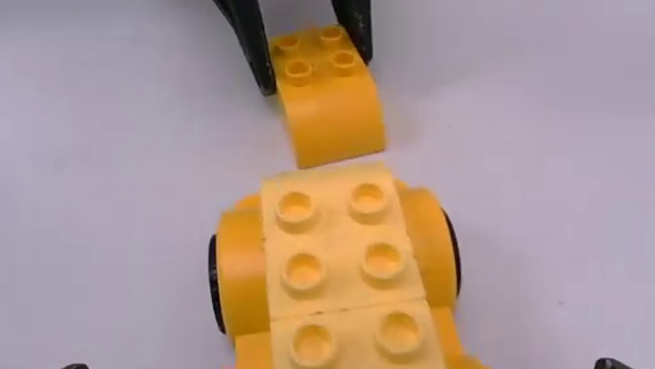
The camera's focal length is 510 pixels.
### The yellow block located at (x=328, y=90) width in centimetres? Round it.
About 3 centimetres across.

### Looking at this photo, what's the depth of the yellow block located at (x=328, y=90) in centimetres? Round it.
I'd say 17 centimetres.

